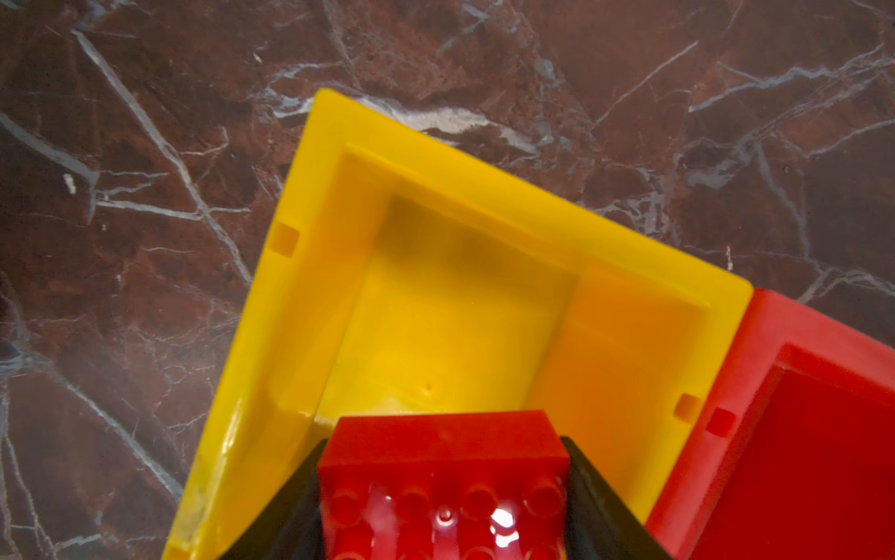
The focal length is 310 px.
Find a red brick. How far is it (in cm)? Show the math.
Position in the image: (443, 455)
Endpoints: (320, 485), (566, 485)
Apparent size = 566 - 320 = 246 px
True size ≈ 5.3 cm
Depth = focal length * true size / apparent size = 310 * 5.3 / 246 = 6.7 cm
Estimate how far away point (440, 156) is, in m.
0.08
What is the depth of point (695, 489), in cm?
8.7
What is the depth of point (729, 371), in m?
0.08
